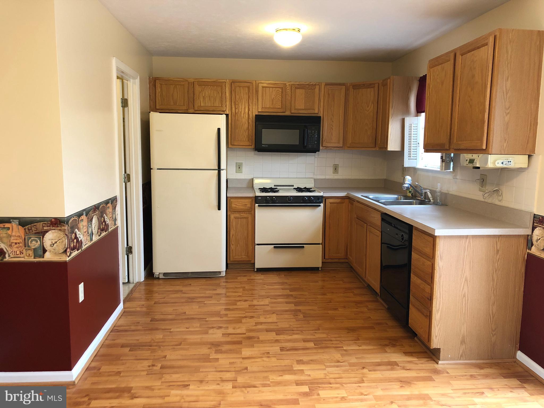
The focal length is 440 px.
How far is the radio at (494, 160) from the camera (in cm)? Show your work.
Edge pixels: (460, 160), (528, 162)
Physical size ≈ 46.0 cm
Size in the image = √((528 − 460)² + (162 − 160)²) = 68 px
Distance from the camera = focal length × physical size ÷ size in the image = 440 × 46.0 ÷ 68 = 297.6 cm
